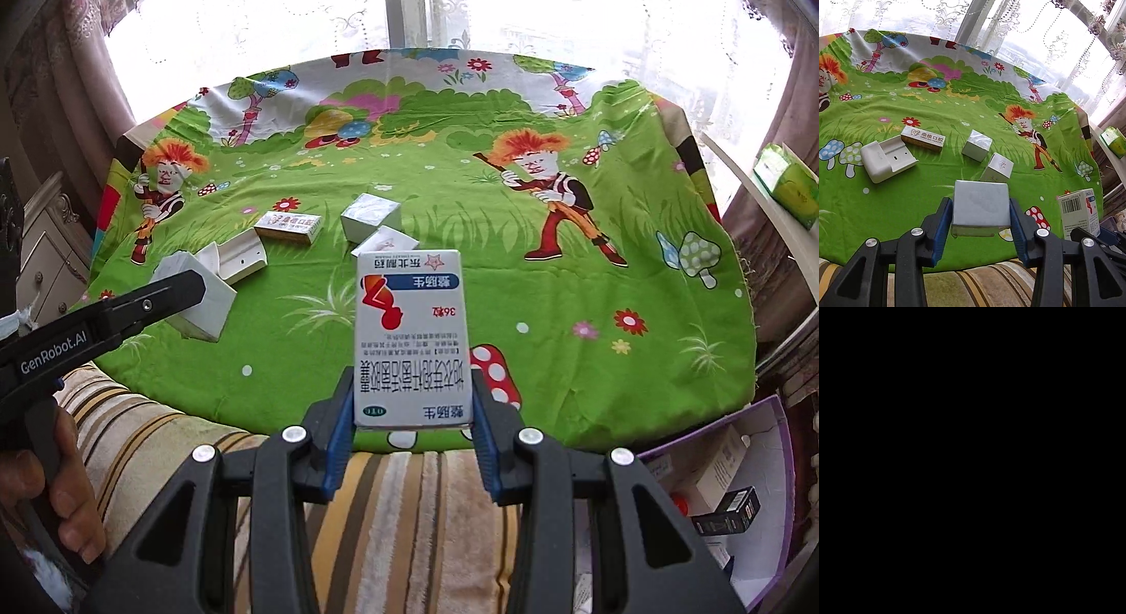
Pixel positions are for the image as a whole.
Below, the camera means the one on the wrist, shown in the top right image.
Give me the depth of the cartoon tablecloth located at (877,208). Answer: 17.7 cm
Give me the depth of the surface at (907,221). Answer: 18.4 cm
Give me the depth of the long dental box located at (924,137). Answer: 27.2 cm
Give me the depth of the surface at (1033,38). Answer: 49.8 cm
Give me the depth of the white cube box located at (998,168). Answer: 25.1 cm
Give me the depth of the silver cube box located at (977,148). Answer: 28.5 cm
